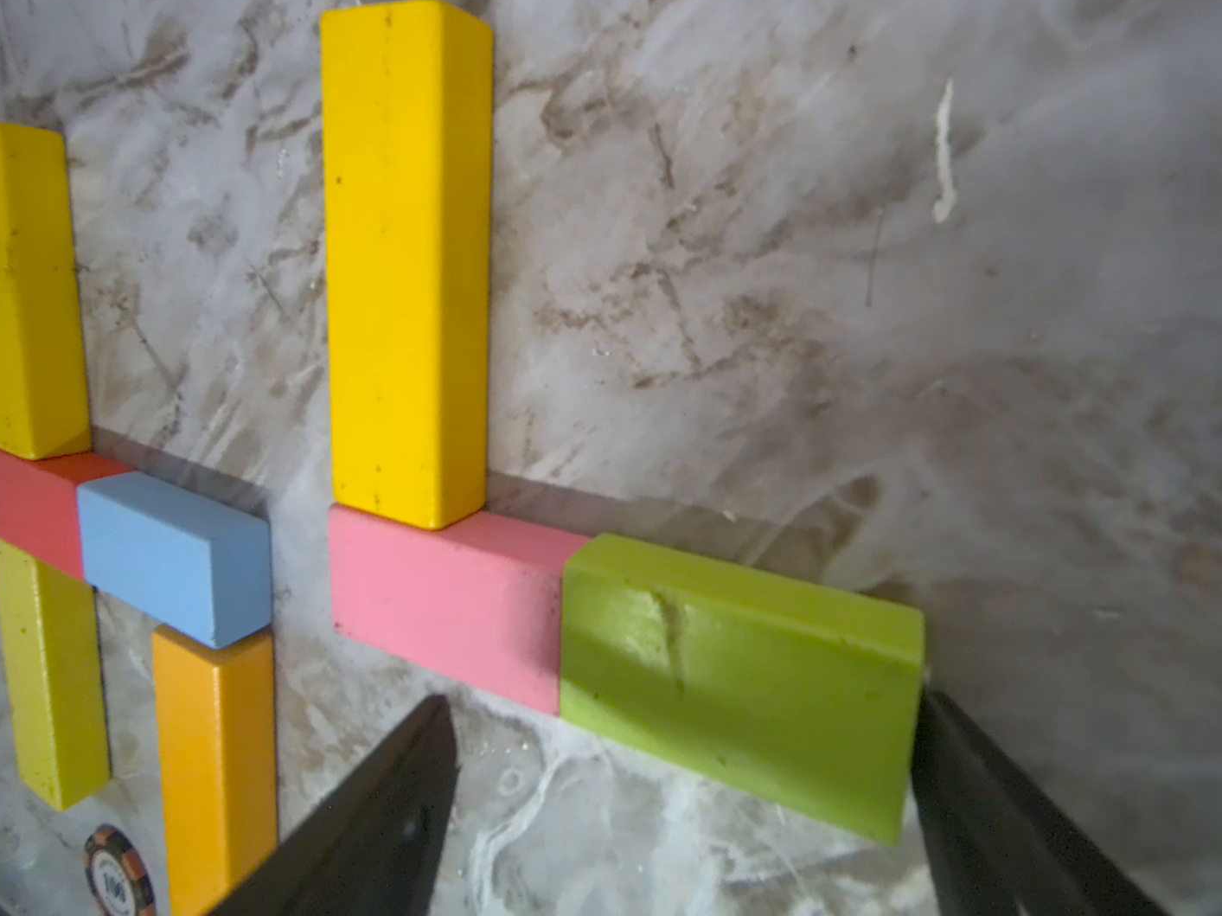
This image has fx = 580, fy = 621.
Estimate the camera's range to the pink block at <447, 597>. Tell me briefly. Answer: It's roughly 11.4 cm from the lens.
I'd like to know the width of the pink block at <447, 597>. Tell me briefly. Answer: Somewhere near 3.0 cm.
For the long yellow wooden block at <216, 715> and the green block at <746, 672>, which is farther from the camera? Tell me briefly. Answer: The long yellow wooden block, by depth.
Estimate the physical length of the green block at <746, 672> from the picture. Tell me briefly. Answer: I'd guess 5.8 cm.
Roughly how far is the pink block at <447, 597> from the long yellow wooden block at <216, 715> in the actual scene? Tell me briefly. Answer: About 9.4 cm, straight-line.
